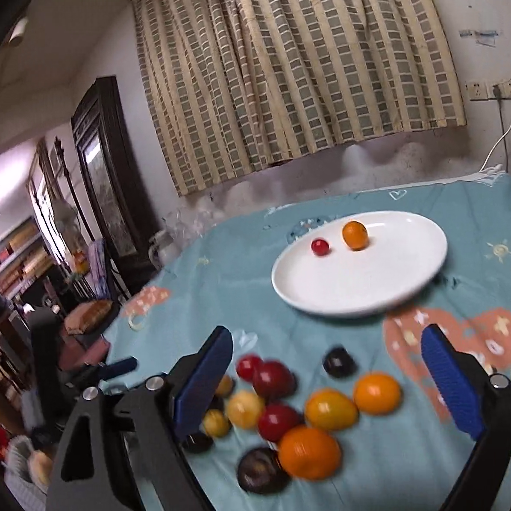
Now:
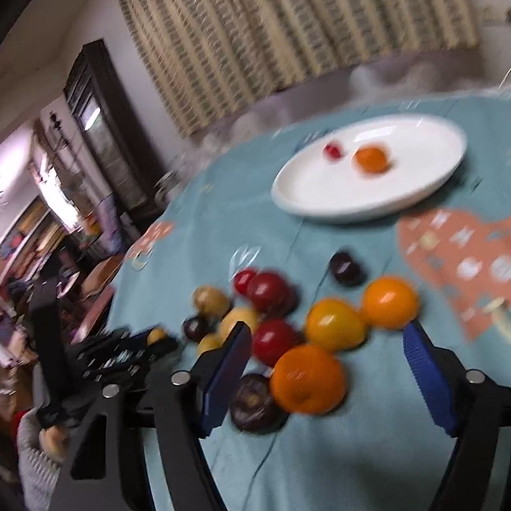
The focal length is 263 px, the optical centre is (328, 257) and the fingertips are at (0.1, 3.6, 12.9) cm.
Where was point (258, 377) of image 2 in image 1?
[264, 449]
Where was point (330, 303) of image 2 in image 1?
[326, 393]
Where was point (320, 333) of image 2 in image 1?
[318, 417]
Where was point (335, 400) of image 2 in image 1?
[332, 469]
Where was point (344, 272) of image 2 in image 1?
[337, 366]
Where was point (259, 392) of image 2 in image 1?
[266, 462]
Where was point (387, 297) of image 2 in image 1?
[374, 389]
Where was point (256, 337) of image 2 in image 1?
[261, 418]
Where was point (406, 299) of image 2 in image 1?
[391, 390]
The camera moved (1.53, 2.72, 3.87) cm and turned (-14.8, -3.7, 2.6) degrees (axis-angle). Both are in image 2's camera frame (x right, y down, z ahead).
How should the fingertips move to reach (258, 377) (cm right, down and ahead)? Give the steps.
In image 1: (264, 449)
Lens distortion: too large to triangulate
Depth ≈ 16.9 cm
Right of the camera ≈ -5.0 cm
Down from the camera ≈ 8.5 cm
From the fingertips = (right, down, depth) - fingertips = (-5.0, 8.5, 16.9) - (0.1, 3.6, 12.9) = (-5.1, 4.9, 4.0) cm
Between the fingers? no
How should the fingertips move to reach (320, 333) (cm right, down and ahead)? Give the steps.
In image 1: (318, 417)
Lens distortion: large, but it has little effect on this depth
Without the rotation = (318, 417) rotated by (14.8, 3.7, -2.6) degrees = (340, 335)
Shift in x = 340 - 320 = 20 px
Pixels from centre = 340 - 328 = 12 px
Depth = (focal length × move right - pixels from centre × move ahead) / shift = (263 × 1.53 - 12 × 3.87) / 20 = (402.39 - 46.44) / 20 = 355.95 / 20 = 17.8 cm
Right of the camera ≈ -0.6 cm
Down from the camera ≈ 5.3 cm
From the fingertips = (right, down, depth) - fingertips = (-0.6, 5.3, 17.8) - (0.1, 3.6, 12.9) = (-0.7, 1.7, 4.9) cm
Between the fingers? no
